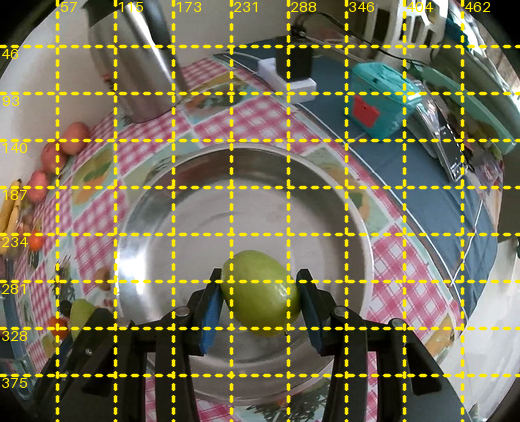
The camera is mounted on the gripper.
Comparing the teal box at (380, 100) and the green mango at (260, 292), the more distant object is the teal box.
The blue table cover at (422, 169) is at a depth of 199 millimetres.
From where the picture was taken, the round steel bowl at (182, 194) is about 199 millimetres away.
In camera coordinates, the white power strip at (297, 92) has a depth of 231 millimetres.
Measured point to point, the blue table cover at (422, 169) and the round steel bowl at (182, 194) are 309 millimetres apart.
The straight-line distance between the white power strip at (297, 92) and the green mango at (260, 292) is 262 millimetres.
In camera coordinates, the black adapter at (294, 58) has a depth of 186 millimetres.
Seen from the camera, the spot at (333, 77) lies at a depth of 274 millimetres.
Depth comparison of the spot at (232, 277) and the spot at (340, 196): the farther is the spot at (340, 196).
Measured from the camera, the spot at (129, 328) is 61 millimetres away.
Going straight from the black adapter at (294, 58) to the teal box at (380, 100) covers 118 millimetres.
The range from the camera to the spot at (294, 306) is 95 millimetres.
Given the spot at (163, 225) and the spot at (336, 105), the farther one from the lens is the spot at (336, 105).
